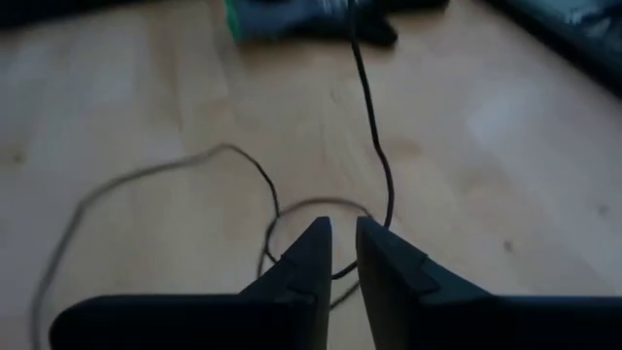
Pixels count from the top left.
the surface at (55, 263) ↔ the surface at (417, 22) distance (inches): 15.1
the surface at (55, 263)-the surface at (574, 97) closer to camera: surface at (55, 263)
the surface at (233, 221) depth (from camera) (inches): 8.4
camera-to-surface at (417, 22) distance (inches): 13.4
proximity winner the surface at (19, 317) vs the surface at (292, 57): surface at (19, 317)
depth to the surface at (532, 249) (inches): 7.4
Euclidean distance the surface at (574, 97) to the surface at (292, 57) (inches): 9.9
